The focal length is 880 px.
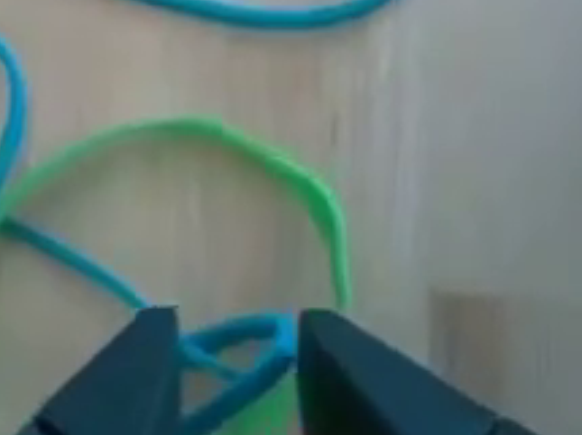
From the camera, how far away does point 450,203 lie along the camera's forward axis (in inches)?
5.49

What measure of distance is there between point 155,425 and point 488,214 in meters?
0.08

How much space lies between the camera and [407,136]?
0.14 meters

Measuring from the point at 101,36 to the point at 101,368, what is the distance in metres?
0.07

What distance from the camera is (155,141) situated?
0.14 metres

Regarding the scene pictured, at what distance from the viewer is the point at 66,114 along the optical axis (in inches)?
5.26

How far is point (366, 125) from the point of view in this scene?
0.462ft

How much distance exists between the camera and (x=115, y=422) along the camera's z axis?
0.240 feet

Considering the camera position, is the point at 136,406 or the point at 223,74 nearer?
the point at 136,406

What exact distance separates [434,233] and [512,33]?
1.47 inches

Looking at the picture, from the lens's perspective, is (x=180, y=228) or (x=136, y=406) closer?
(x=136, y=406)

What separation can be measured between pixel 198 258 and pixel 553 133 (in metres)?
0.06

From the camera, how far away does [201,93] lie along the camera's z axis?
0.14 meters

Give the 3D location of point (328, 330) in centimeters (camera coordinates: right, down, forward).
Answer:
(0.4, 1.3, 10.0)

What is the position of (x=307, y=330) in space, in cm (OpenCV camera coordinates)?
(0.2, 1.3, 10.4)

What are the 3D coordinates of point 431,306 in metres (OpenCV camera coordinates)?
(0.020, 0.013, 0.135)

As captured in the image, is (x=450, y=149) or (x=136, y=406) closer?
(x=136, y=406)

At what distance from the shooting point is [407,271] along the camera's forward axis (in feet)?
0.44

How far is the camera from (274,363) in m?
0.12

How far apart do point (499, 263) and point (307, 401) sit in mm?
47

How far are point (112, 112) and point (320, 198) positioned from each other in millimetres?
35
